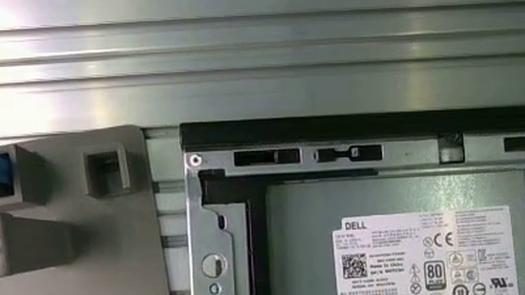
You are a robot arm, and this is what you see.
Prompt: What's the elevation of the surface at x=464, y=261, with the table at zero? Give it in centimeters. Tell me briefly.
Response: It's 16.0 cm up.

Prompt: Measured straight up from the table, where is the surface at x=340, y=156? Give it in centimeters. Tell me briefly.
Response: Its height is 16.9 cm.

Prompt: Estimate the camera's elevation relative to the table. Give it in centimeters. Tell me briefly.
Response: The camera is at 37.7 cm.

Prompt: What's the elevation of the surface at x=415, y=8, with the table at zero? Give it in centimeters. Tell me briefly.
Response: It's 0.0 cm up.

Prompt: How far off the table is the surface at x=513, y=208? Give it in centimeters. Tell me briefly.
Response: It's 16.0 cm up.

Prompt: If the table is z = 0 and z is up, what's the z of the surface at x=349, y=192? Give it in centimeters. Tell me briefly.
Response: It's 16.0 cm up.

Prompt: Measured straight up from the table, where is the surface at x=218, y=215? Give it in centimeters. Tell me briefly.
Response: Its height is 17.3 cm.

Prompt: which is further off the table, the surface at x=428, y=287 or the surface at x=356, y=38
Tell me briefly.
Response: It's the surface at x=428, y=287.

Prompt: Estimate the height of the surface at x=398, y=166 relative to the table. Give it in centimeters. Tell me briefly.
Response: Its height is 16.9 cm.

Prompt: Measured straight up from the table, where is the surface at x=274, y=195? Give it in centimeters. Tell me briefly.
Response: Its height is 16.0 cm.

